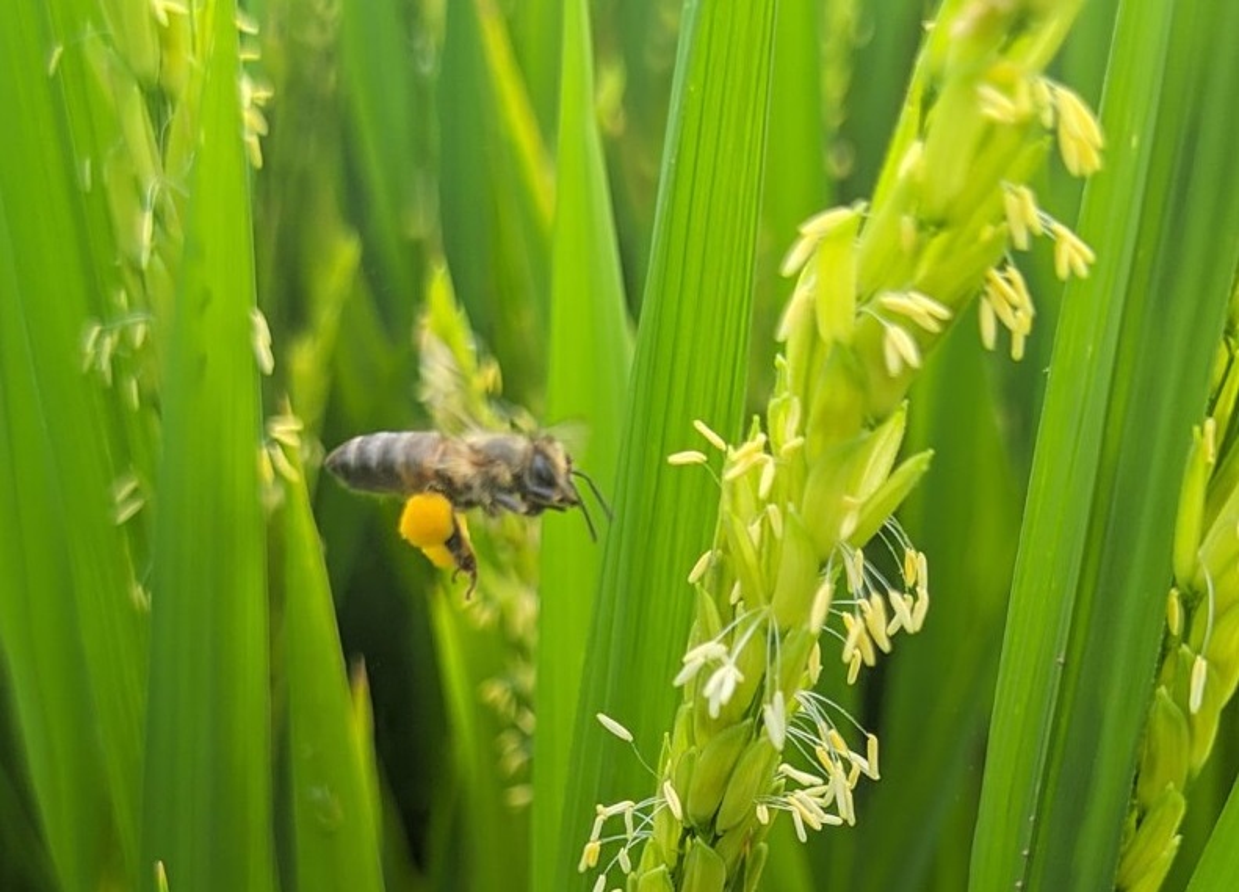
Whats the length of the honeybee located at (464,482)
A: 2.9 centimetres B: 6.1 centimetres C: 1.4 centimetres
Answer: C
For this image, determine the depth of the honeybee located at (464,482).
A: 5.7 centimetres B: 10.3 centimetres
Answer: B
